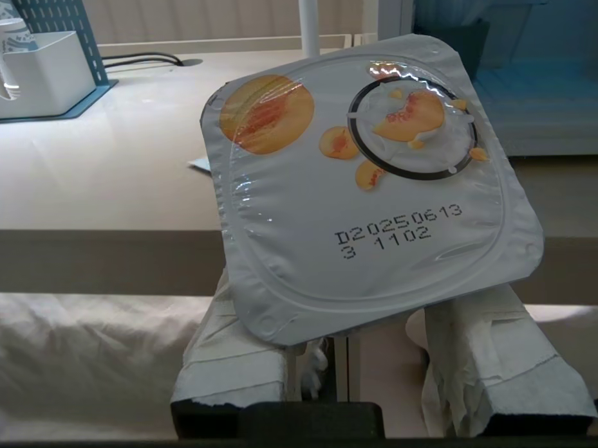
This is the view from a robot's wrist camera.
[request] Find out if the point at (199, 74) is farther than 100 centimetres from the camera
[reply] no
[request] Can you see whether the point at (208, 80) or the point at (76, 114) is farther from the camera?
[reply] the point at (208, 80)
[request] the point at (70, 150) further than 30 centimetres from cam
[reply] yes
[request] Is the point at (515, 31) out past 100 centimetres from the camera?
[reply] no
